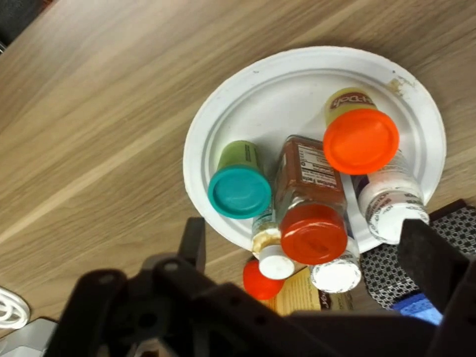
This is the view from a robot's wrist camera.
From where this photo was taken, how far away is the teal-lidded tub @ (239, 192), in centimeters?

Somewhere near 29.2 cm.

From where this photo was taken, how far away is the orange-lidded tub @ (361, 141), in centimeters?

Somewhere near 25.3 cm.

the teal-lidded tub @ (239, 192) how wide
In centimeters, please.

Approximately 4.6 cm.

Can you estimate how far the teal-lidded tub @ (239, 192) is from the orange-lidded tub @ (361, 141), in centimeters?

Estimated: 10.0 cm.

